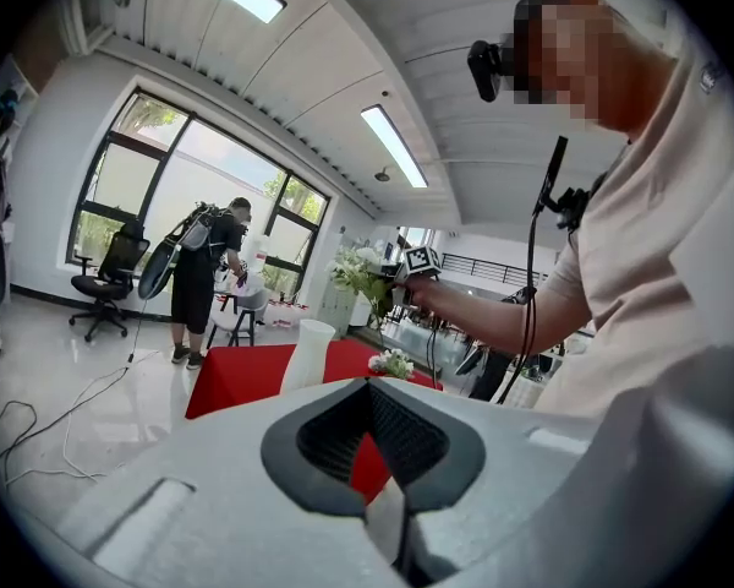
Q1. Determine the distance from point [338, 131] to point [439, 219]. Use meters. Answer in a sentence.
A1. Point [338, 131] and point [439, 219] sit about 2.32 m from each other.

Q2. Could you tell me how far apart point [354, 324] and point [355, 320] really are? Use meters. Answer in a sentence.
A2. Point [355, 320] lies at a distance from point [354, 324] of about 0.08 m.

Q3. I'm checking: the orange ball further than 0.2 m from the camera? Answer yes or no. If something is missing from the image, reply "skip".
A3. skip

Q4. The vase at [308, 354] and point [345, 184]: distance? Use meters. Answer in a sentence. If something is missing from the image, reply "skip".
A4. The direct distance between the vase at [308, 354] and point [345, 184] works out to 3.49 m.

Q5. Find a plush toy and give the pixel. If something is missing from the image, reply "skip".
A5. skip

